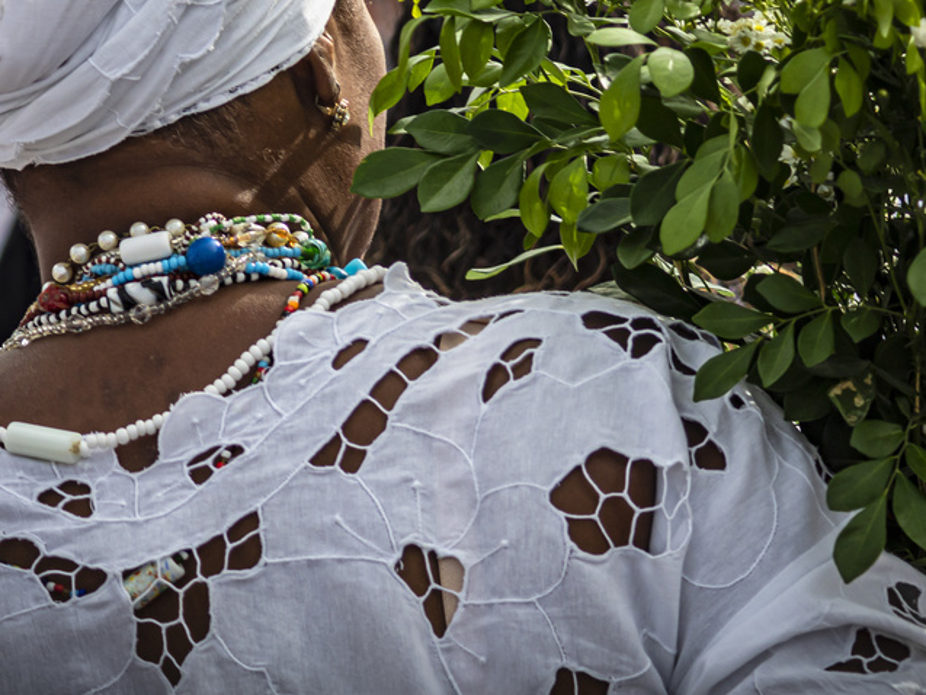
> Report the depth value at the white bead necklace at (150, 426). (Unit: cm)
87.8 cm.
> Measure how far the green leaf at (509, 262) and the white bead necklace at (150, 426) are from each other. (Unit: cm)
17.5 cm.
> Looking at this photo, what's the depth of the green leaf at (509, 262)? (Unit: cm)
87.6 cm.
